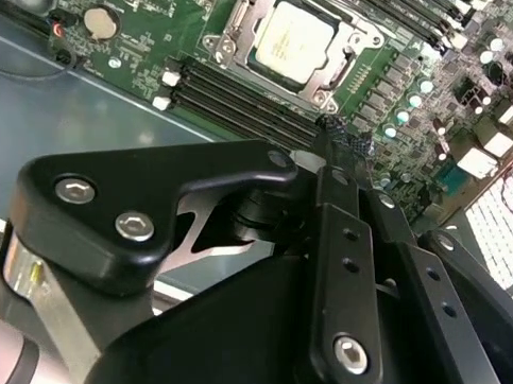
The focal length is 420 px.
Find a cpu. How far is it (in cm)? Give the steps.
Pixel: (296, 36)
Endpoints: (262, 25), (325, 61)
Apparent span = sqrt((325 - 262)^2 + (61 - 25)^2) = 73 px
Physical span: about 4.6 cm
Distance from the camera = focal length * physical span / apparent span = 420 * 4.6 / 73 = 26.5 cm
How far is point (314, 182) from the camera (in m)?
0.12
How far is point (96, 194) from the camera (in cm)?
7.5
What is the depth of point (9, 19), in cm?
28.9
